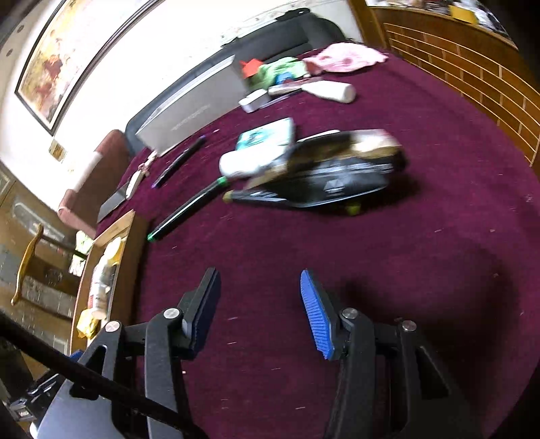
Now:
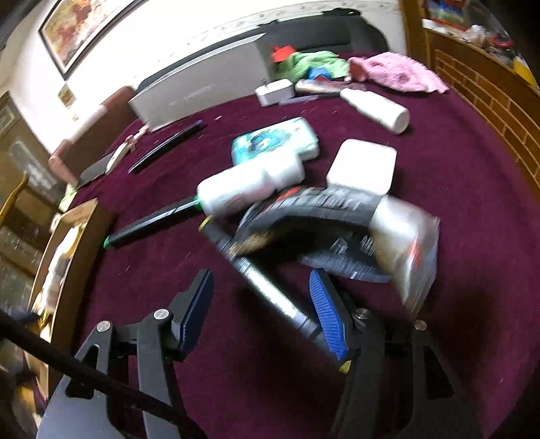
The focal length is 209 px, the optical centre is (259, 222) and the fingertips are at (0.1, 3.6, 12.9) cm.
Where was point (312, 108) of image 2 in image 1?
[285, 104]
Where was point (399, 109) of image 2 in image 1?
[345, 86]
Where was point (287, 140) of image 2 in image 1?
[273, 130]
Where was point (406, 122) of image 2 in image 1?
[350, 93]
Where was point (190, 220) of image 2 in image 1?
[219, 196]
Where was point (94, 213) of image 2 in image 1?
[134, 221]
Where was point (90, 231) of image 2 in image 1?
[132, 236]
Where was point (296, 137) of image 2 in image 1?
[279, 126]
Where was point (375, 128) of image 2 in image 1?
[333, 104]
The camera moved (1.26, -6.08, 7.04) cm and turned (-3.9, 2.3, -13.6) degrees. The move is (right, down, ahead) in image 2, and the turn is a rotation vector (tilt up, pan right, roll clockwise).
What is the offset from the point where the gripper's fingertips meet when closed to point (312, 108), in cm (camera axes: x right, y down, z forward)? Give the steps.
In image 1: (285, 104)
Lens distortion: too large to triangulate
Depth by eye ≈ 23.5 cm
Right of the camera ≈ 6.8 cm
Down from the camera ≈ -14.7 cm
From the fingertips = (right, down, depth) - fingertips = (6.8, -14.7, 23.5) - (0.1, 3.6, 12.9) = (6.7, -18.3, 10.6) cm
Between the fingers? no
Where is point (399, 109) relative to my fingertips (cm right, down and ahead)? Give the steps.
In image 1: (345, 86)
Lens distortion: too large to triangulate
Depth by eye ≈ 14.6 cm
Right of the camera ≈ 13.6 cm
Down from the camera ≈ -10.9 cm
From the fingertips = (right, down, depth) - fingertips = (13.6, -10.9, 14.6) - (0.1, 3.6, 12.9) = (13.5, -14.5, 1.7) cm
Between the fingers? no
